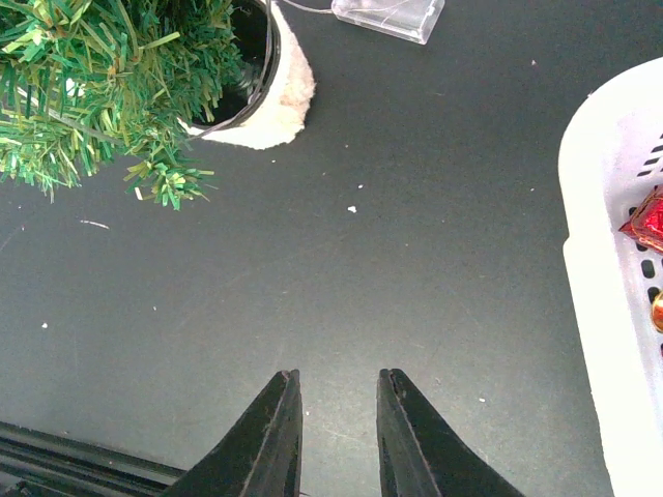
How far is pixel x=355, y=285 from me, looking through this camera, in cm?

about 30.4 centimetres

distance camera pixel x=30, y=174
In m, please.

about 0.235 metres

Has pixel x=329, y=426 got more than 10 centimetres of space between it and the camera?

yep

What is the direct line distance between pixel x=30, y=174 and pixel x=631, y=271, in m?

about 0.356 metres

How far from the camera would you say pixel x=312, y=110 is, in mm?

about 321 millimetres

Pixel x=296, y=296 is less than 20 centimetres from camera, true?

nope

